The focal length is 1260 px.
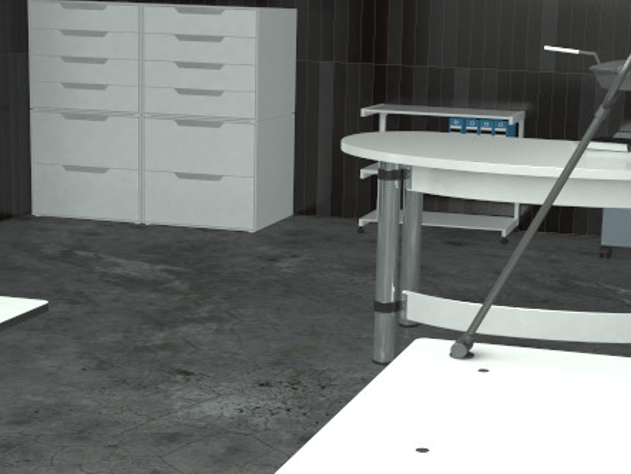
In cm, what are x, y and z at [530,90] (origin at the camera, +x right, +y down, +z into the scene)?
(115, -79, 669)

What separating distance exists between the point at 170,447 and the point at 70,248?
9.35 ft

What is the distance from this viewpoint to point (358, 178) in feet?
23.3

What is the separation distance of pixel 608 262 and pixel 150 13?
2.68 metres

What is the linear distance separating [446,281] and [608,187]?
5.89 ft

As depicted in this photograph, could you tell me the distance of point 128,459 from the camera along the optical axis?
3.45 meters

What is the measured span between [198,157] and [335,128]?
82 centimetres

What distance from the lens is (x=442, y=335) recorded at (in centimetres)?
470

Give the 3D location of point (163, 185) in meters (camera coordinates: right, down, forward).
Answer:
(-0.80, -0.27, 6.82)

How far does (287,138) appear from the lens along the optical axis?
704 centimetres

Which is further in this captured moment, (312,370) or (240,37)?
(240,37)

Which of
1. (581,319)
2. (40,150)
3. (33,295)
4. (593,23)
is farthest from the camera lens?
(40,150)

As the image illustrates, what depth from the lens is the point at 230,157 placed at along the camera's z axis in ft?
21.9

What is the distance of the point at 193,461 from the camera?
3428 millimetres

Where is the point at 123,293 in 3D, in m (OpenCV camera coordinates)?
(-0.78, 0.23, 5.31)

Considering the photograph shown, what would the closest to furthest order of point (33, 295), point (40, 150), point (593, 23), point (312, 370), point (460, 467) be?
point (460, 467)
point (312, 370)
point (33, 295)
point (593, 23)
point (40, 150)

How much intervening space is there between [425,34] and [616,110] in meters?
1.11

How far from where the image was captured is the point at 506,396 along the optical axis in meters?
1.85

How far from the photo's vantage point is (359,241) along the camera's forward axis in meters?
6.52

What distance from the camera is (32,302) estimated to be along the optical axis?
2.40m

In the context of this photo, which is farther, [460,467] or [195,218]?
[195,218]

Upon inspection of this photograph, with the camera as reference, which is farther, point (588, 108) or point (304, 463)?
point (588, 108)

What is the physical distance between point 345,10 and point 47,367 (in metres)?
3.32
